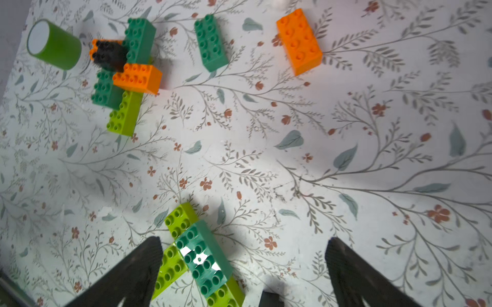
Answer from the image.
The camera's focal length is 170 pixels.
how wide the dark green studded plastic brick at column 212, row 52 is?
(A) 1.3in
(B) 0.8in
Answer: (A)
Guess how far the dark green studded plastic brick at column 212, row 52 is from the lens.
(A) 18.3in
(B) 12.8in
(C) 9.0in
(D) 26.1in
Answer: (C)
The lime green brick at column 182, row 218 is how far from the camera?
(A) 8.5in
(B) 37.4in
(C) 4.0in
(D) 17.8in
Answer: (A)
